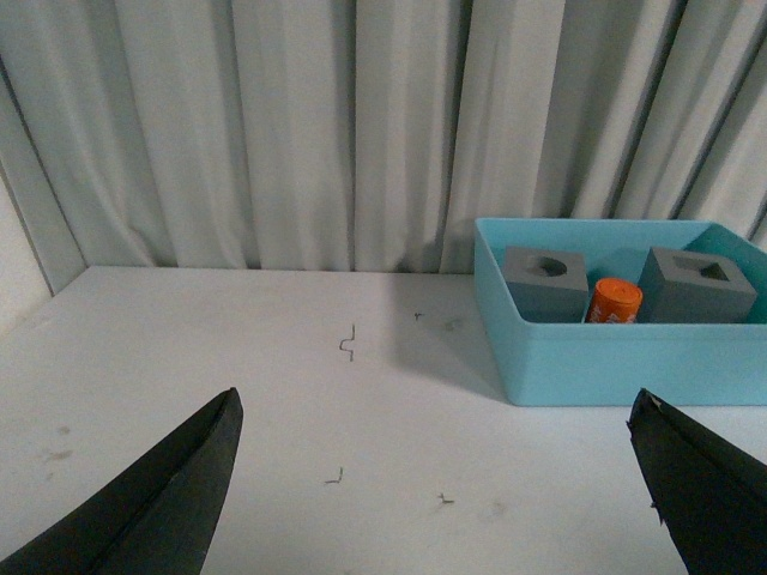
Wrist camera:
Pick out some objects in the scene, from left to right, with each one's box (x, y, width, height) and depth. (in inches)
1. gray curtain: [0, 0, 767, 286], 22.2 in
2. gray block: [502, 247, 86, 75], 19.5 in
3. orange pill bottle: [585, 278, 57, 45], 19.2 in
4. gray block: [638, 247, 119, 76], 20.1 in

